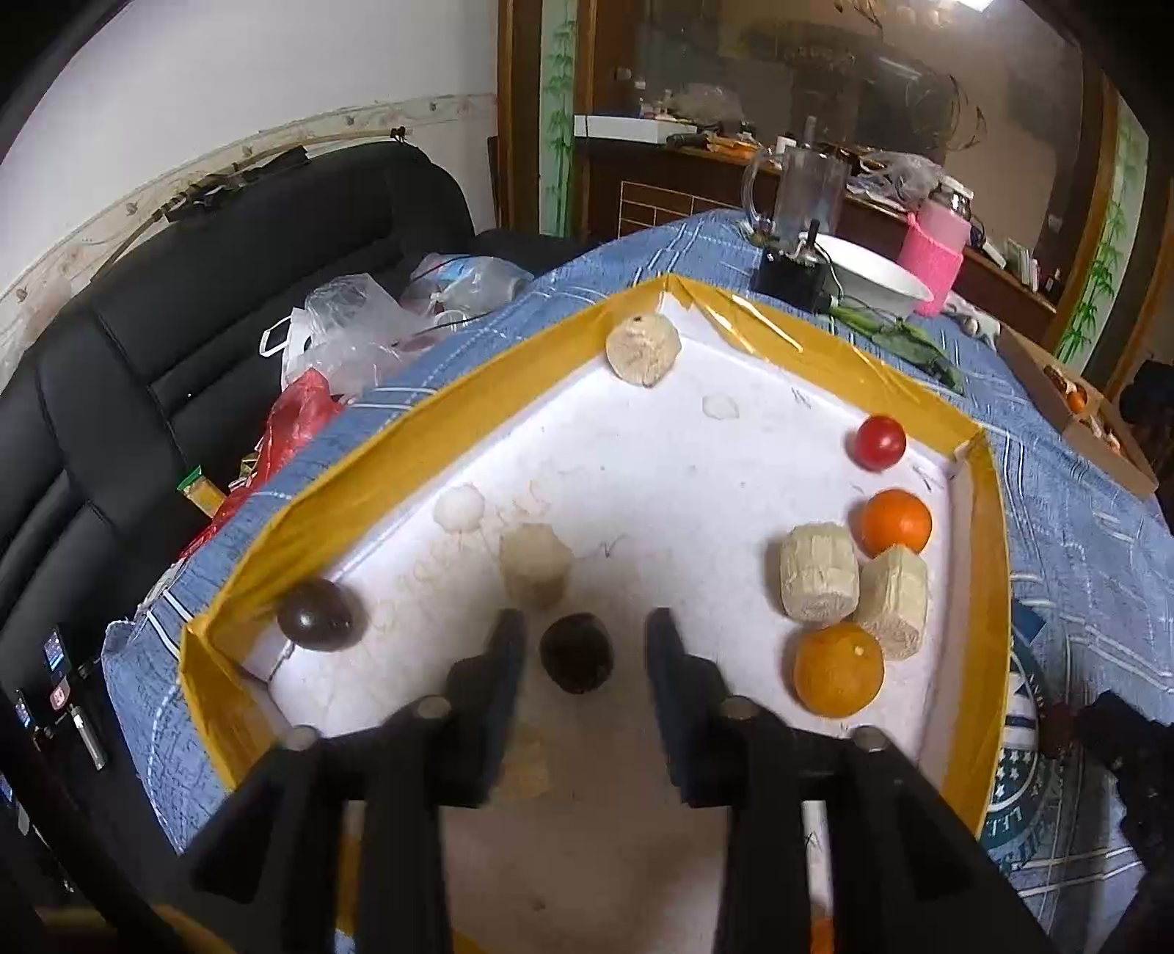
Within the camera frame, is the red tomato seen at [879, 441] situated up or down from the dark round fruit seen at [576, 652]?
up
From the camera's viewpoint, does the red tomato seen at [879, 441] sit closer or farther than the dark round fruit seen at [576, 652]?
farther
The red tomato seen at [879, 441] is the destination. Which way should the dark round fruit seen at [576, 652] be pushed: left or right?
right
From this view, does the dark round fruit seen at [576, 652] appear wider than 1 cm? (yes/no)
yes
